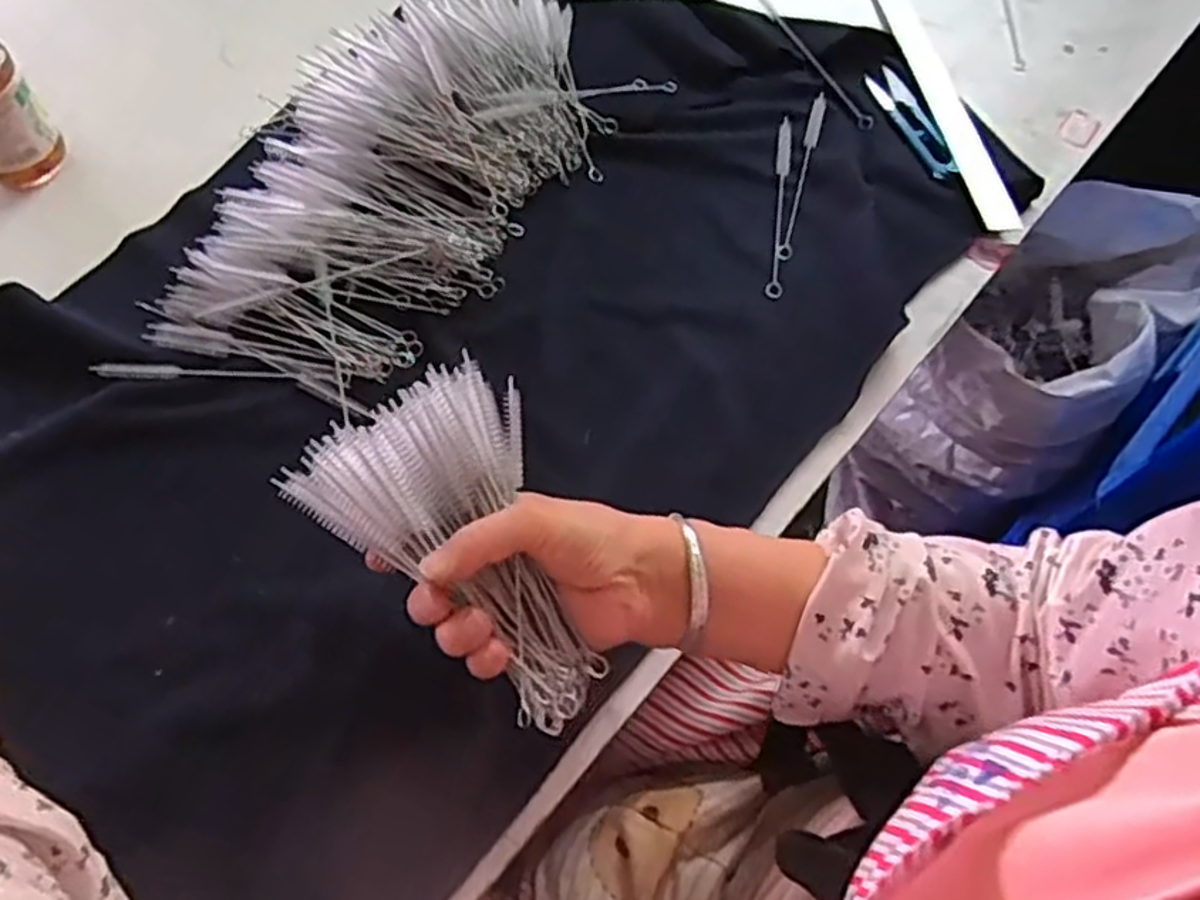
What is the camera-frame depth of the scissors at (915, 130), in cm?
67.4
